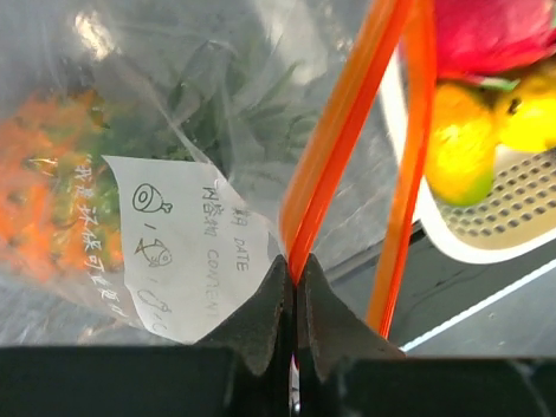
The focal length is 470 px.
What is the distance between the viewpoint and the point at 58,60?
0.919ft

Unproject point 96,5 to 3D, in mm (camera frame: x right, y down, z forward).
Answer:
(-106, -118, 272)

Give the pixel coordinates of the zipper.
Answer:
(348, 109)

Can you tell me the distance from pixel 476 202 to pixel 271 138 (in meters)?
0.17

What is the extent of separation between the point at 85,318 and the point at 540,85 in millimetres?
369

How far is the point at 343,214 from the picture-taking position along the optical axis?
1.259 ft

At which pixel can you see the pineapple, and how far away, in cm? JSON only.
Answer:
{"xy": [23, 203], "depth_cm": 26.0}

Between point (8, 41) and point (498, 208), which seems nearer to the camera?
point (8, 41)

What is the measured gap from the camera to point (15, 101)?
0.28 meters

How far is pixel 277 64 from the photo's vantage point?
1.008 ft

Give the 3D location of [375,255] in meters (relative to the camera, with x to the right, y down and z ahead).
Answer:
(0.088, 0.043, 0.414)

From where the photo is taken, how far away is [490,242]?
1.078 feet

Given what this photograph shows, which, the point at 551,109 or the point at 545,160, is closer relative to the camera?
the point at 551,109

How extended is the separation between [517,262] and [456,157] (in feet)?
0.71

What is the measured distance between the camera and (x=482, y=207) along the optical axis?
359 mm

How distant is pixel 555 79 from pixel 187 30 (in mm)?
232

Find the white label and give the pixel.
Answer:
(182, 262)

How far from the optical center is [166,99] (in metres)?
0.30

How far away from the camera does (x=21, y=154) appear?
10.49 inches

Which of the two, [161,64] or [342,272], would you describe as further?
[342,272]
